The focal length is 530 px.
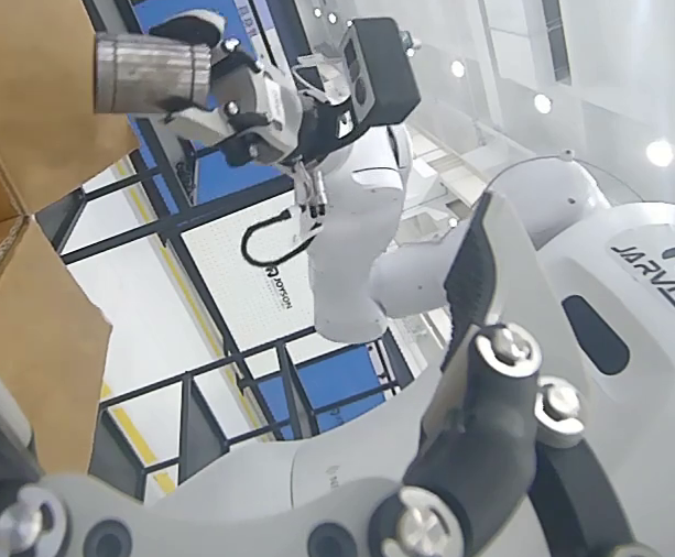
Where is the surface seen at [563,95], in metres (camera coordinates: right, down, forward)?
(2.220, -1.798, 5.429)

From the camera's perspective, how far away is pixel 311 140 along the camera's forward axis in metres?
0.413

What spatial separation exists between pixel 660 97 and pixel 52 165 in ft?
17.978

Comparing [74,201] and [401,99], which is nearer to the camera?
[401,99]

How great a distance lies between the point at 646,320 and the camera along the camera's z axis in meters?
0.367

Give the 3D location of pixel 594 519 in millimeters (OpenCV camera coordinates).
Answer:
(35, 32, 86)

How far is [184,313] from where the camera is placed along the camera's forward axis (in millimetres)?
3384

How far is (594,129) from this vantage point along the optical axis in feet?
17.738

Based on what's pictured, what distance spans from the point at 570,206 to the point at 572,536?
0.524 metres

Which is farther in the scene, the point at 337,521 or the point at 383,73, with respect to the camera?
the point at 383,73

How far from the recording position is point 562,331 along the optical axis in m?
0.106

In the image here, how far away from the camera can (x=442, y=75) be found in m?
6.278

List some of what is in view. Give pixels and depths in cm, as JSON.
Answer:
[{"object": "sleeve", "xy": [143, 76], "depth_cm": 33.4}]

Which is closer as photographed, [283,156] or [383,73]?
[383,73]

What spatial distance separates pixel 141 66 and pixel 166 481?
2.142 m

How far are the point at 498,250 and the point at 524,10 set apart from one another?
579.8cm

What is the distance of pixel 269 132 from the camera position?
37.0 centimetres

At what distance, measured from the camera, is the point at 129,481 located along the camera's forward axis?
1.896 meters
